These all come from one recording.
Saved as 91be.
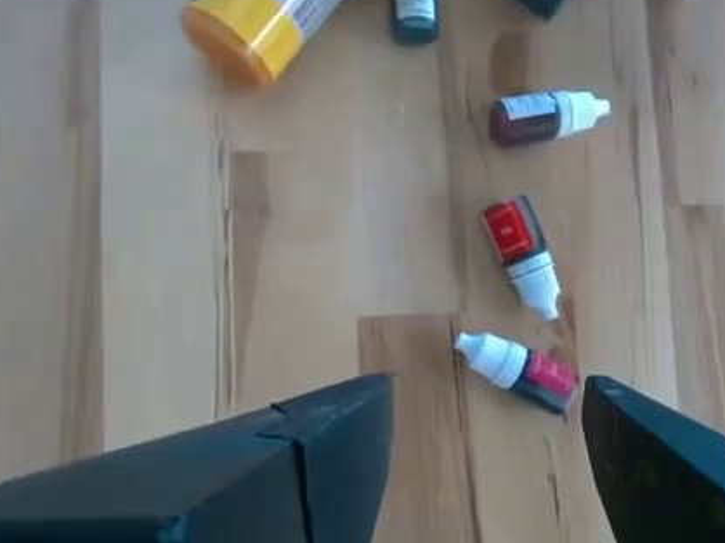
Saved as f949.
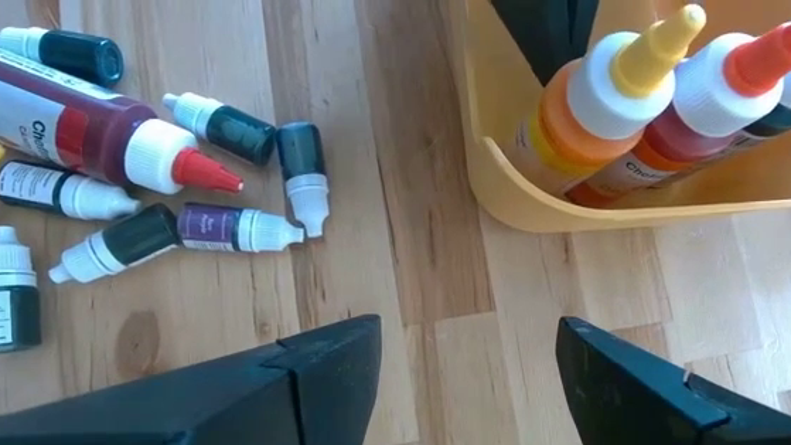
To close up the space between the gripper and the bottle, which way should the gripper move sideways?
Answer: left
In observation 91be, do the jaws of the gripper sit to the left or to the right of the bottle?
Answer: left
